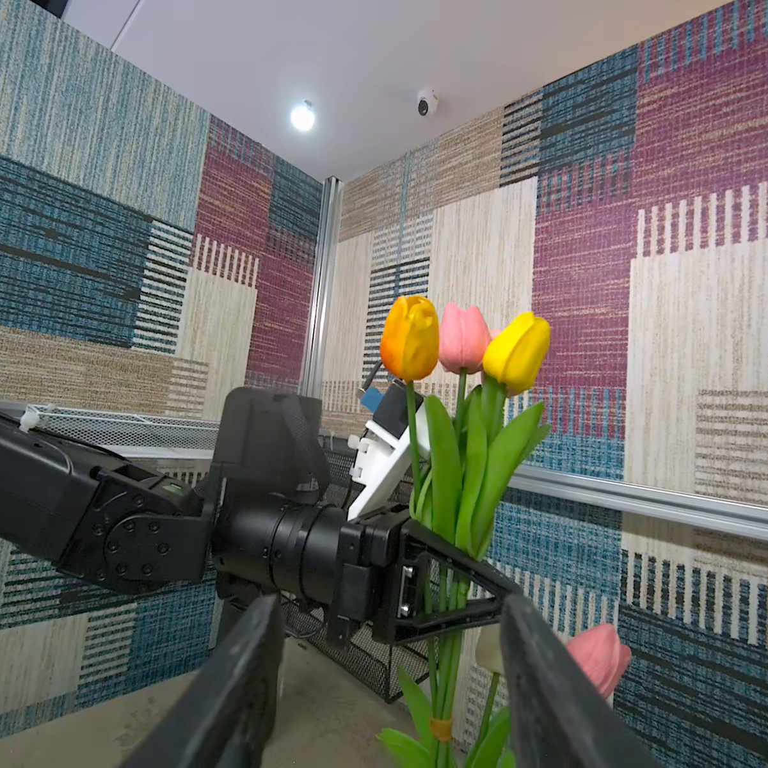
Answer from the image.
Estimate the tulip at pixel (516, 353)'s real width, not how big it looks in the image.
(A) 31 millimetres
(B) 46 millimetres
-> (A) 31 millimetres
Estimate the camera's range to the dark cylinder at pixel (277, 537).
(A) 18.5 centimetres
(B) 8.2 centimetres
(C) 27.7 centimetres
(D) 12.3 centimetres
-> (C) 27.7 centimetres
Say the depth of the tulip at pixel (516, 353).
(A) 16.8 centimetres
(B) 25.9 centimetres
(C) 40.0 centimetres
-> (B) 25.9 centimetres
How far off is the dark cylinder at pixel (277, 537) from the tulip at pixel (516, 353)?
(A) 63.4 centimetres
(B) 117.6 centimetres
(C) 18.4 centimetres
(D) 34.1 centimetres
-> (C) 18.4 centimetres
